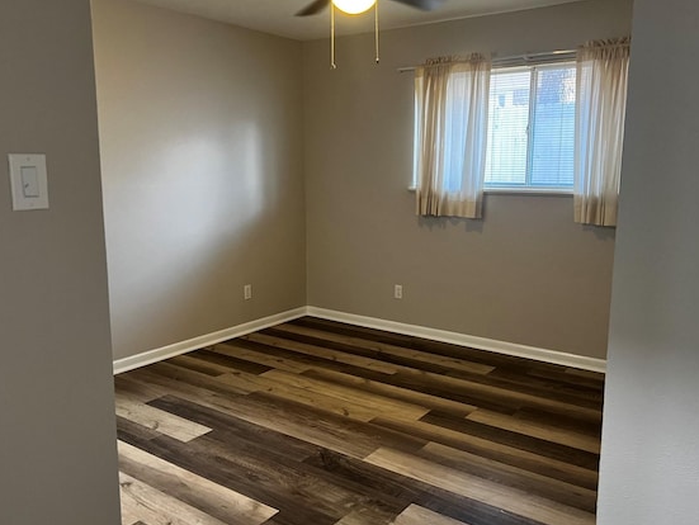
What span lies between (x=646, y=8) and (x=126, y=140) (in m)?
3.37

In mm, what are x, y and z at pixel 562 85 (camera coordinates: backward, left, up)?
(-3879, -1419, 1178)

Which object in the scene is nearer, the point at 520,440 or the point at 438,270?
the point at 520,440

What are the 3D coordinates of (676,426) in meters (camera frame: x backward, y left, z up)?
(-1.20, -0.67, -0.34)

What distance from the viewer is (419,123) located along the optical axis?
14.6 ft

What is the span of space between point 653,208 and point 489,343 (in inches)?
132

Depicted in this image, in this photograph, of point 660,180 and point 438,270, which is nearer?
point 660,180

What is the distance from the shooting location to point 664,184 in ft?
3.75

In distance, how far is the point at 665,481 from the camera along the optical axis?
1225mm

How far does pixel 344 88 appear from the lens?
16.0 ft

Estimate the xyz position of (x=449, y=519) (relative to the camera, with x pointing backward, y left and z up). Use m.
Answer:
(-2.26, -0.39, -1.00)

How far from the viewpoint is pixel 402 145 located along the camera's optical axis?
4.61 meters

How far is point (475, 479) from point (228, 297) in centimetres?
270

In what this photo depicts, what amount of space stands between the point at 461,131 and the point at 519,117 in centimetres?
41

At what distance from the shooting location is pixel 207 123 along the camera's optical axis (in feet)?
14.2

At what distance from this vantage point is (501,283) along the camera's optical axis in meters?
4.29

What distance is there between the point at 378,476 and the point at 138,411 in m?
1.49

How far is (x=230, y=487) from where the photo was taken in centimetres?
248

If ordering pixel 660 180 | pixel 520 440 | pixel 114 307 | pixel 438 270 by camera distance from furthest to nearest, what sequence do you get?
pixel 438 270 → pixel 114 307 → pixel 520 440 → pixel 660 180

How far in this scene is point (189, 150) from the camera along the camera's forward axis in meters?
4.23

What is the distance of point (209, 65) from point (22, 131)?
10.9 ft

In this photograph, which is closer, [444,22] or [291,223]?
[444,22]

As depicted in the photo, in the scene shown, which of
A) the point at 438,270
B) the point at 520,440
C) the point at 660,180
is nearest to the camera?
the point at 660,180
